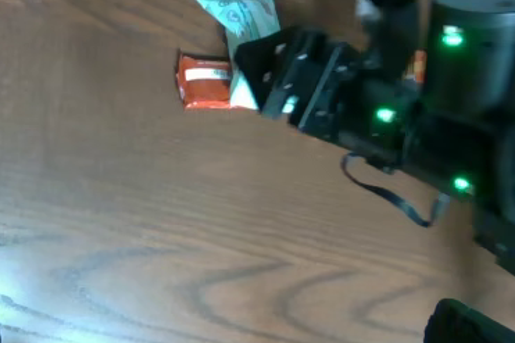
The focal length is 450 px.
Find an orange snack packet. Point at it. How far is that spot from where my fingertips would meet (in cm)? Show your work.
Where the fingertips would meet: pixel (204, 324), depth ≈ 9.5 cm
Orange snack packet: pixel (203, 74), depth ≈ 40.2 cm
Forward = object depth − fingertip depth = 40.2 − 9.5 = 30.7 cm
Right of the fingertips ≈ -0.4 cm
Down from the fingertips ≈ -11.5 cm
Total distance = √(forward² + right² + down²) = √(30.7² + (-0.4)² + (-11.5)²) = 32.8 cm
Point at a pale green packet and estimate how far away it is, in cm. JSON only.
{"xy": [247, 17], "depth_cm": 41.1}
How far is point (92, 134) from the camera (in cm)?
39.0
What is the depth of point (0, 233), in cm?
36.8
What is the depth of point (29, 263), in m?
0.376
